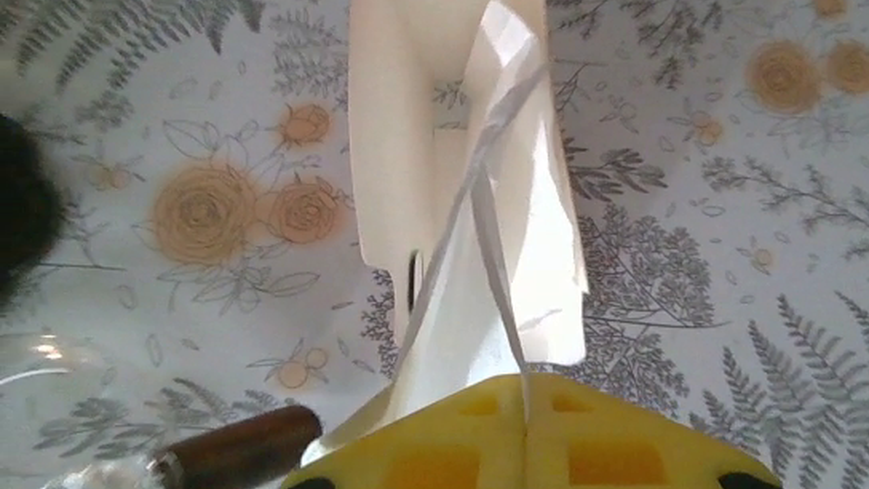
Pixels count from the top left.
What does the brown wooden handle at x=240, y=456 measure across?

0.8 in.

